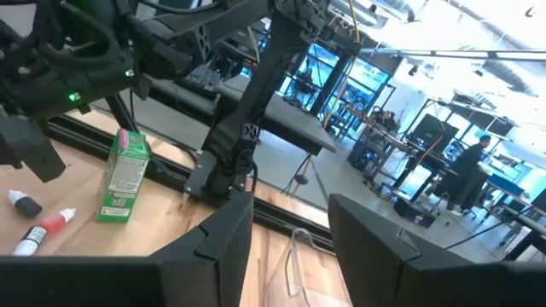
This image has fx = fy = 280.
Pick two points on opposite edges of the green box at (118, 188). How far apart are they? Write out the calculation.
Real span ≈ 13.6 cm
Opposite edges: (109, 221), (136, 132)
Span in the image = √((136 − 109)² + (221 − 132)²) = 93 px
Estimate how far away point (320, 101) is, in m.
1.339
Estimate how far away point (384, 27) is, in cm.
457.5
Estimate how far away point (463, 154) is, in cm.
425.3
